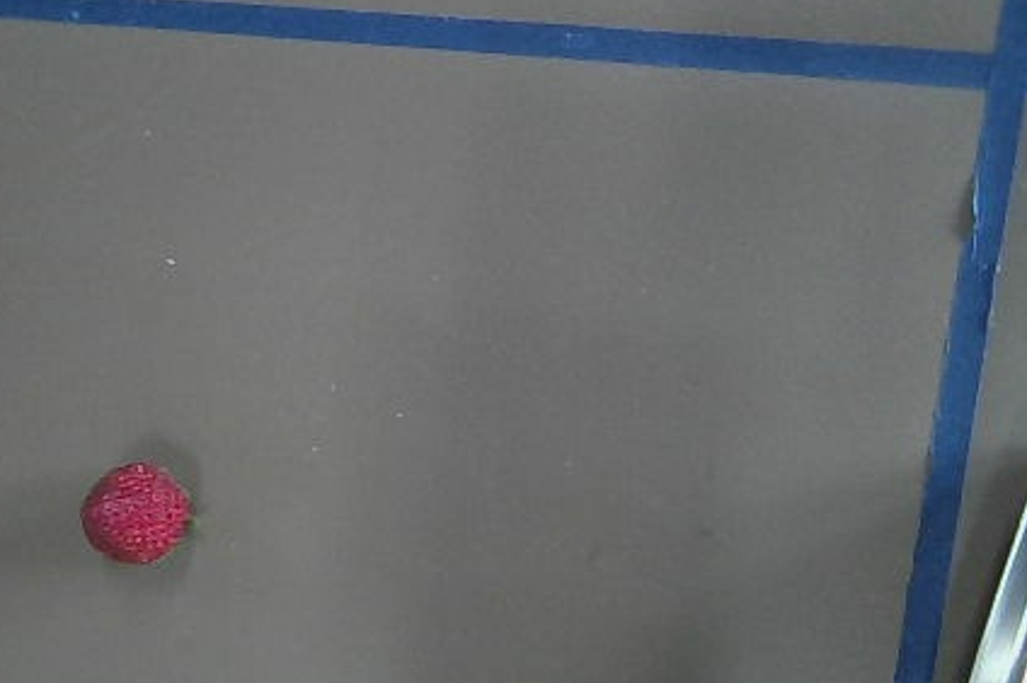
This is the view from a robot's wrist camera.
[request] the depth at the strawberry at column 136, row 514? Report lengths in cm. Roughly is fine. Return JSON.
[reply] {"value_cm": 34}
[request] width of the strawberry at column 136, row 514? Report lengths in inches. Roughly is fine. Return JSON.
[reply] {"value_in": 1}
